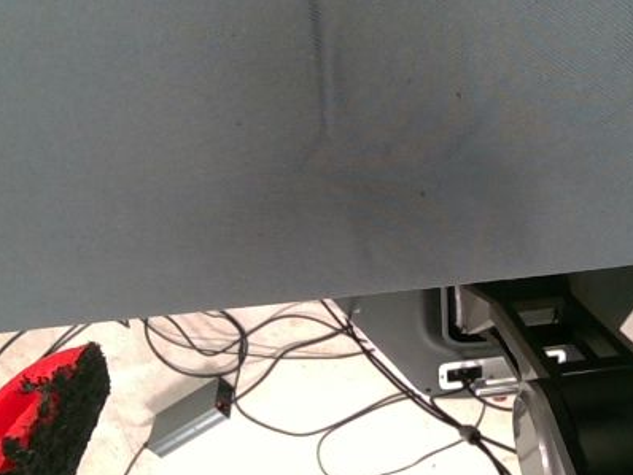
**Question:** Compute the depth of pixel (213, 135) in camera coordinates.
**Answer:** 8.3 in

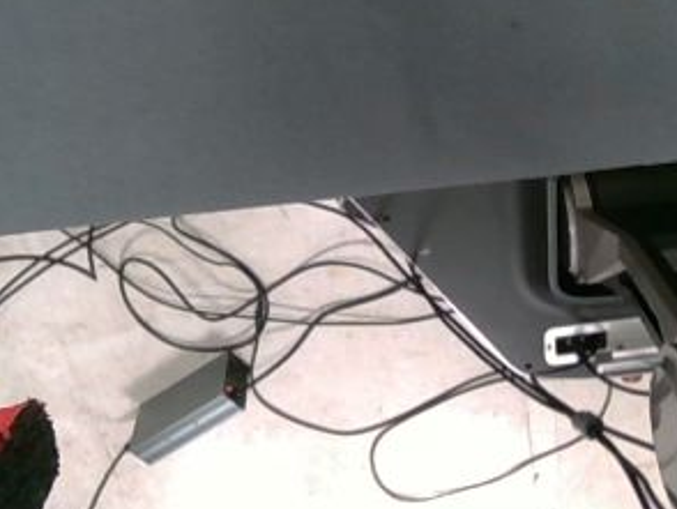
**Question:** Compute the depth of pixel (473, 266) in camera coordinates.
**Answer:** 35.5 in

